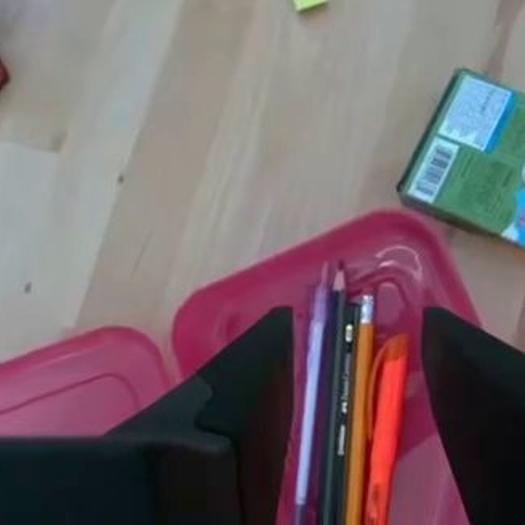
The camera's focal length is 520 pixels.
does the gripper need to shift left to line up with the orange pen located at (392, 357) no
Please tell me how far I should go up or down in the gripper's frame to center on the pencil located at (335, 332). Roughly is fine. 7 centimetres down
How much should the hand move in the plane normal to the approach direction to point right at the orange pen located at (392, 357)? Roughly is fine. 3 centimetres right, 8 centimetres down
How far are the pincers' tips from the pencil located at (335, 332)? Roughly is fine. 15 centimetres
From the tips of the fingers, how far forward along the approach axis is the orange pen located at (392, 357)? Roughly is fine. 12 centimetres
